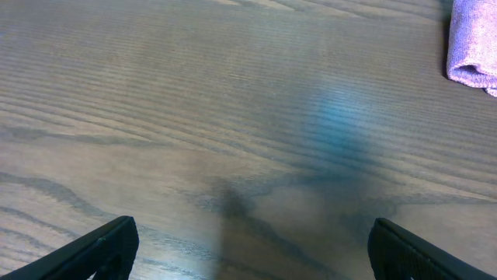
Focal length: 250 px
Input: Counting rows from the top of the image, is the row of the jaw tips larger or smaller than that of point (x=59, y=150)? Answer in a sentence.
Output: The row number is larger for the jaw tips.
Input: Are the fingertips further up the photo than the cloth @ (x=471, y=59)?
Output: No.
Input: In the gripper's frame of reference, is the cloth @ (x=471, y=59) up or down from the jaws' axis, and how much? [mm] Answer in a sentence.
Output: The up/down offset of the cloth @ (x=471, y=59) from the tool axis, in gripper coordinates, is 41 mm up.
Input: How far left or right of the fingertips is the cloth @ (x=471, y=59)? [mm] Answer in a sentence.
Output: Taken left-right from the claw, the cloth @ (x=471, y=59) is located 187 mm to the right.
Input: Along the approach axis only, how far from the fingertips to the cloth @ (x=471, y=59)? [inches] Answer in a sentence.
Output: The along-axis distance from the fingertips to the cloth @ (x=471, y=59) works out to 5.9 in.
